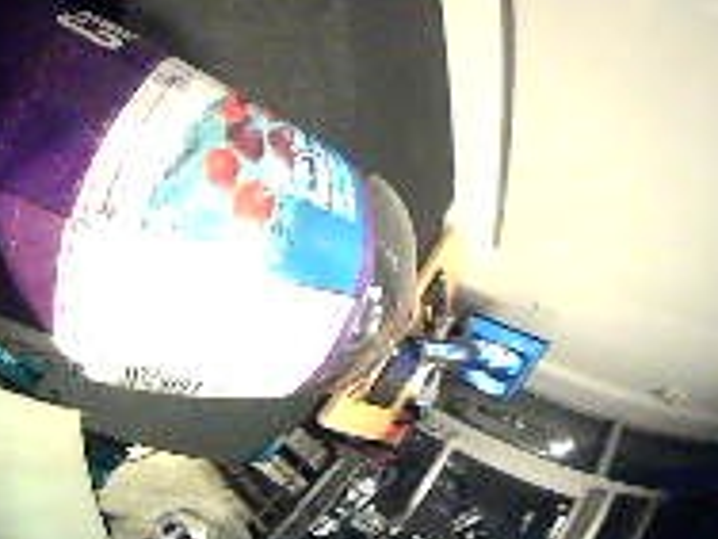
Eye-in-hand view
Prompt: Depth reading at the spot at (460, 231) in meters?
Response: 1.031 metres

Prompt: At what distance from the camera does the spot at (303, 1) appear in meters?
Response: 0.258 metres

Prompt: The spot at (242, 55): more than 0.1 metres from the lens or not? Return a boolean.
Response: True

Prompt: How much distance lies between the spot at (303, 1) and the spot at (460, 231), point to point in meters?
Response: 0.918 metres

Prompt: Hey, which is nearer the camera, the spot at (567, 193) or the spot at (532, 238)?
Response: The spot at (567, 193)

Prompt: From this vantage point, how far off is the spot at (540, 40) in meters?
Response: 0.405 metres

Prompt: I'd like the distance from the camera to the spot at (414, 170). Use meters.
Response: 0.616 metres

